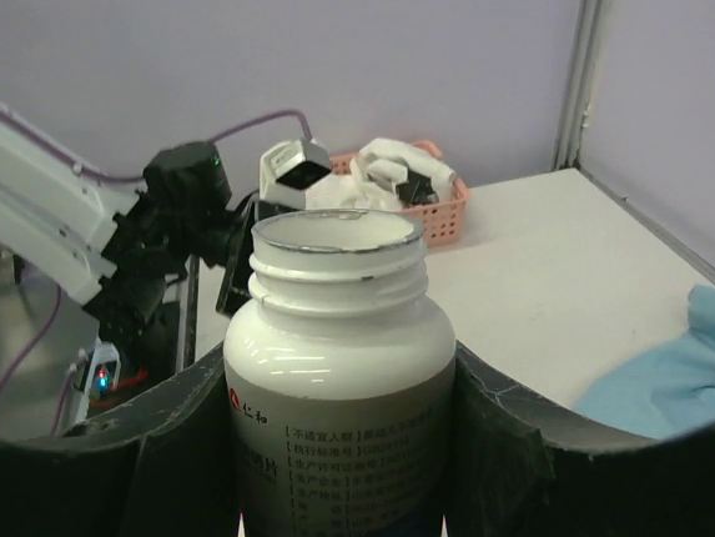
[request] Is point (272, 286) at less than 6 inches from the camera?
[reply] yes
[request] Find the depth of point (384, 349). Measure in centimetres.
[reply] Approximately 8.8 centimetres.
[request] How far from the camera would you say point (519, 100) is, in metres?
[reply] 0.883 metres.
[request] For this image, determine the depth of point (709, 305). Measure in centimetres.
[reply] It's 55.6 centimetres away.
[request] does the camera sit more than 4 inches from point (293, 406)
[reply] no
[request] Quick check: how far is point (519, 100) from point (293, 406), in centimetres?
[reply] Approximately 91.3 centimetres.
